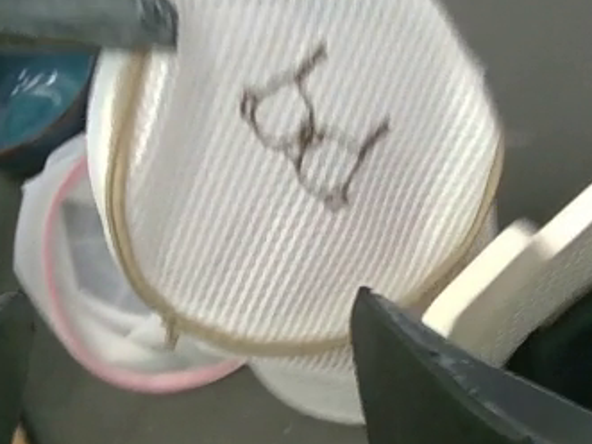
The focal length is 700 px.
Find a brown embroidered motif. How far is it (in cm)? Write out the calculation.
Location: (326, 160)
Endpoints: (278, 75), (357, 172)
Size in the image = sqrt((357 - 278)^2 + (172 - 75)^2) = 125 px
Physical size: about 4.8 cm
Depth = focal length * physical size / size in the image = 700 * 4.8 / 125 = 26.9 cm
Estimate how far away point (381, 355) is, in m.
0.129
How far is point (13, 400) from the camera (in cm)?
13.7
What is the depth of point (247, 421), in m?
0.426
